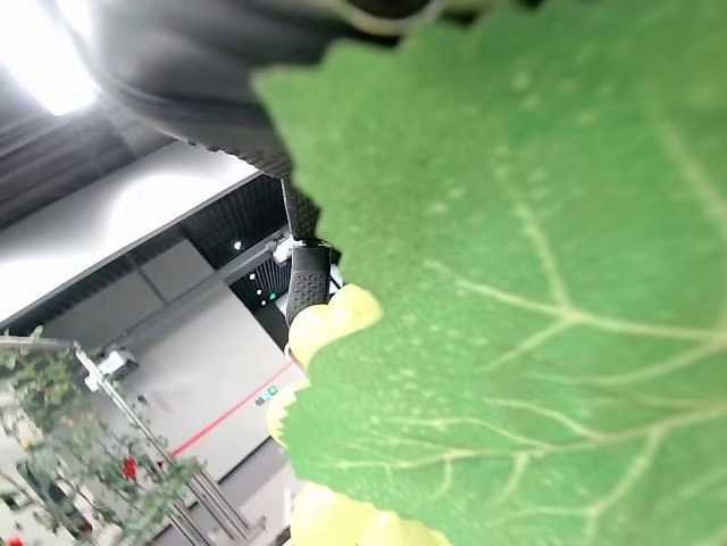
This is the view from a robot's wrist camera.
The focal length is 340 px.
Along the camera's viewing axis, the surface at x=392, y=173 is 6 centimetres out.
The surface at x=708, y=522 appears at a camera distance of 5 centimetres.
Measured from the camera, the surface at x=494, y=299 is 6 centimetres away.
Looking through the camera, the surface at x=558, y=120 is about 5 centimetres away.
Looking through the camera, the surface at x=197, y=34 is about 7 centimetres away.
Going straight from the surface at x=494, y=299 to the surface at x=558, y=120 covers 3 centimetres.
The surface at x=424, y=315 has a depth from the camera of 7 centimetres.
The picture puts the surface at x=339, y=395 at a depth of 8 centimetres.
